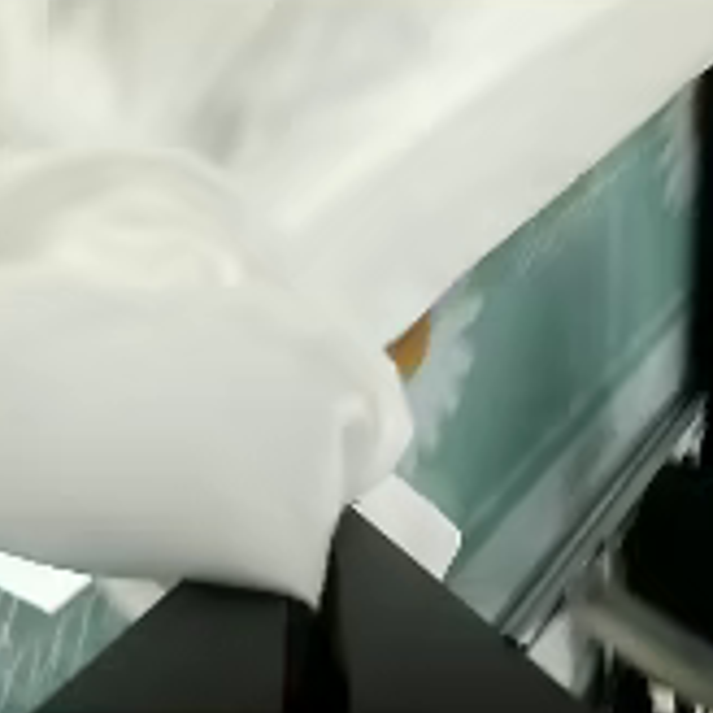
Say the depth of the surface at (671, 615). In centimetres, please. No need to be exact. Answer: approx. 64 cm
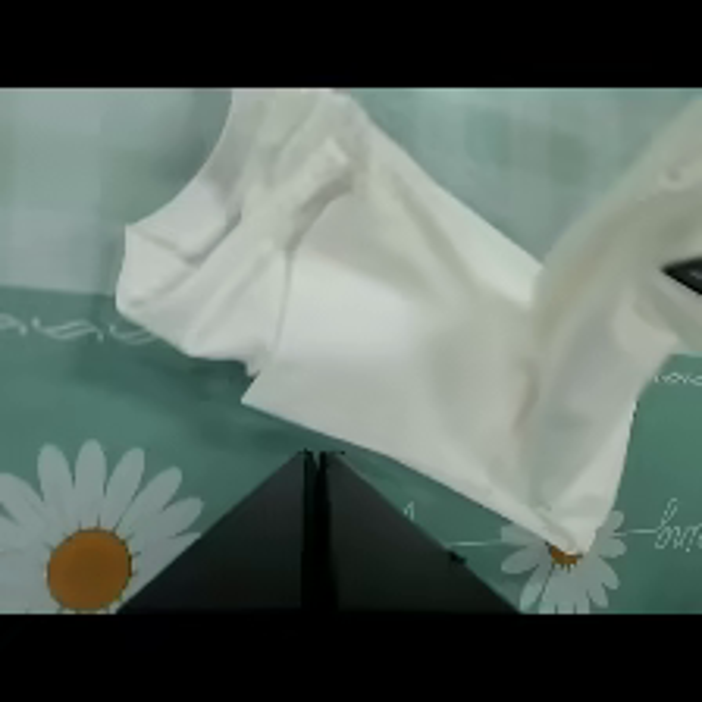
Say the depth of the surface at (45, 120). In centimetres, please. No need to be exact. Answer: approx. 35 cm
